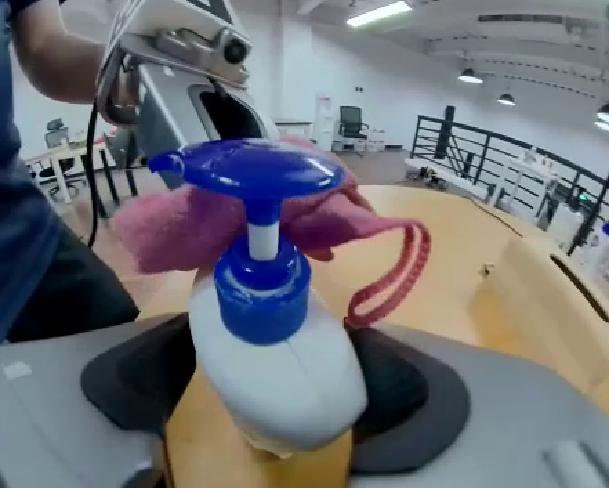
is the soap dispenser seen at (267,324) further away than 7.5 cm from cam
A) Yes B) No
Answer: B
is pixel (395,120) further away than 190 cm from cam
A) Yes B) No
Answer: A
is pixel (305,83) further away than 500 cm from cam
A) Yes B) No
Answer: B
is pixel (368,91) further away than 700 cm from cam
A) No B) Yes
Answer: A
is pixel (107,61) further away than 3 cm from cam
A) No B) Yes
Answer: B
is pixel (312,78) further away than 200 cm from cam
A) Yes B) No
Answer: A
